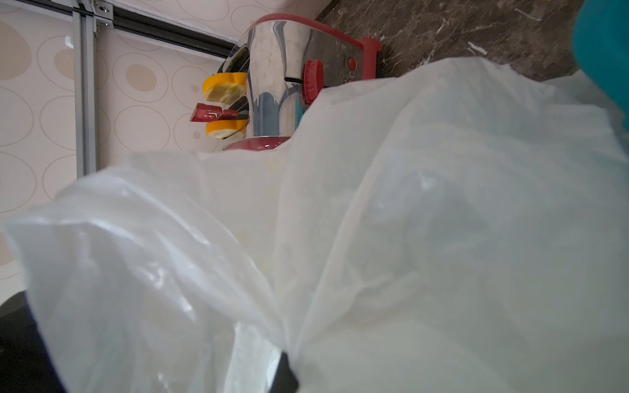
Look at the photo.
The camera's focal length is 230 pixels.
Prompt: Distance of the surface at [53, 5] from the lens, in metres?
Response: Somewhere near 0.419 m.

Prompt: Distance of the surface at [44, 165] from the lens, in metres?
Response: The depth is 0.433 m.

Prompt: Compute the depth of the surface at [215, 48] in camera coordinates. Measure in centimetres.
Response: Roughly 58.9 cm.

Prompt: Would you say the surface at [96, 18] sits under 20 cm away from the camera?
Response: No

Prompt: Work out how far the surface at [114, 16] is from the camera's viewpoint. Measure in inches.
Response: 18.6 in, roughly.

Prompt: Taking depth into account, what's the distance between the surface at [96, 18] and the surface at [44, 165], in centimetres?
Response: 29.3 cm or so.

